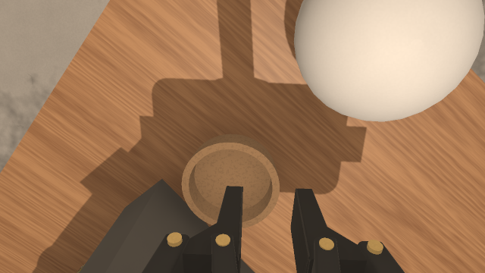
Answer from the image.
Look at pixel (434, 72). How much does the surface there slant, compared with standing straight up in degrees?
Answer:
67
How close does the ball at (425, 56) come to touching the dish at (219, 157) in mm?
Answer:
44
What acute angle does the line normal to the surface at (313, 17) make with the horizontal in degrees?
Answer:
27
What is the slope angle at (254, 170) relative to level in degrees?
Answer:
0
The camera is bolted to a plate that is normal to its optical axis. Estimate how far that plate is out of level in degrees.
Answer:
21
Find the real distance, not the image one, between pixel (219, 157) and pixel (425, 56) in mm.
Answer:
117
